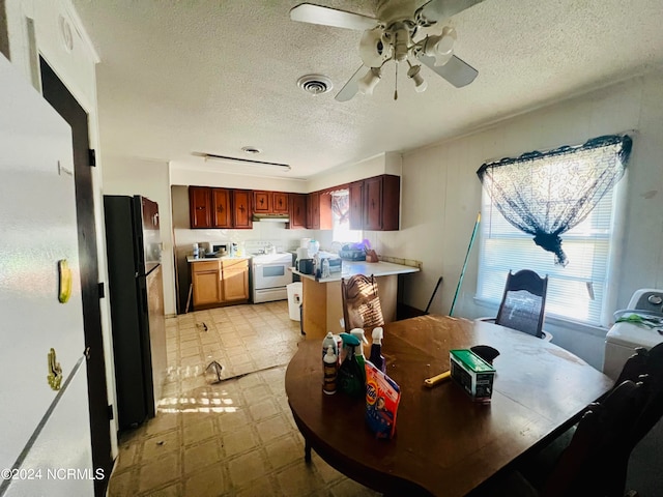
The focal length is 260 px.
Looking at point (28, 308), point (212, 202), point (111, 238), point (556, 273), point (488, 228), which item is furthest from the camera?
point (212, 202)

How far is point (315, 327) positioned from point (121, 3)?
9.56 feet

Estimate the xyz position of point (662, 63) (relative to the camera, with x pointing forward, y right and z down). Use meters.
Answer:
(1.65, 2.07, -1.16)

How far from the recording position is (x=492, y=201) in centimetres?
264

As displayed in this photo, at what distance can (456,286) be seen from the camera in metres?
3.06

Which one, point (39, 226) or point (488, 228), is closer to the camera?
point (39, 226)

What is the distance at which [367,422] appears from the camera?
3.12 feet

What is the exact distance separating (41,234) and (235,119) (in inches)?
88.5

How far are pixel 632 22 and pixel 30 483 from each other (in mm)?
2755

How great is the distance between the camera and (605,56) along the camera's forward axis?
1.59m

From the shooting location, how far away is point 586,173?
6.65ft

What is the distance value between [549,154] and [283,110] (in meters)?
2.30

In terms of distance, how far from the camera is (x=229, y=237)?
512cm

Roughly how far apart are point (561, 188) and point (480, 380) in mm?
1959

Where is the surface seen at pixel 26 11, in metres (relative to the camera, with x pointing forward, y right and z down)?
(0.92, -1.06, -0.83)

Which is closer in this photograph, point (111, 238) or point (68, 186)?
point (68, 186)

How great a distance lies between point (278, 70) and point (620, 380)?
241 cm

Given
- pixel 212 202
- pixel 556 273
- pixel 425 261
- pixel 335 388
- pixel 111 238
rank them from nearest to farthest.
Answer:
1. pixel 335 388
2. pixel 111 238
3. pixel 556 273
4. pixel 425 261
5. pixel 212 202

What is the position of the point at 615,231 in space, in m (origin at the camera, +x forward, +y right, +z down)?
(1.94, 2.09, -0.13)

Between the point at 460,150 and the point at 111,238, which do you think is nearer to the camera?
the point at 111,238

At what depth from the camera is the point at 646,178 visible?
5.89 ft

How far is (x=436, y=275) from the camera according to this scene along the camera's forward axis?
3277mm

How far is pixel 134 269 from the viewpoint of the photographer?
1.76 meters
